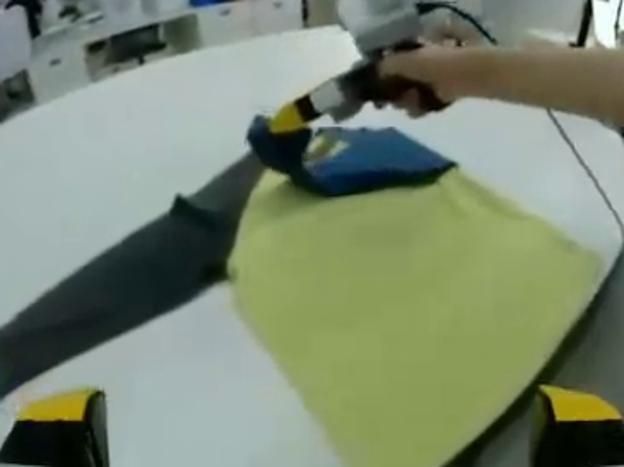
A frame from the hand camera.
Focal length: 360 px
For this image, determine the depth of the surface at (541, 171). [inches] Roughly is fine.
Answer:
19
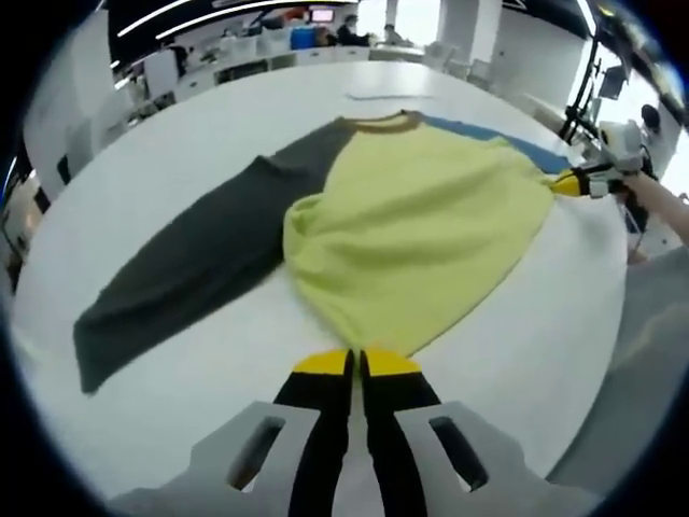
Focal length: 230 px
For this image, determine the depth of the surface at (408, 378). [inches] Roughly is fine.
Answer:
3
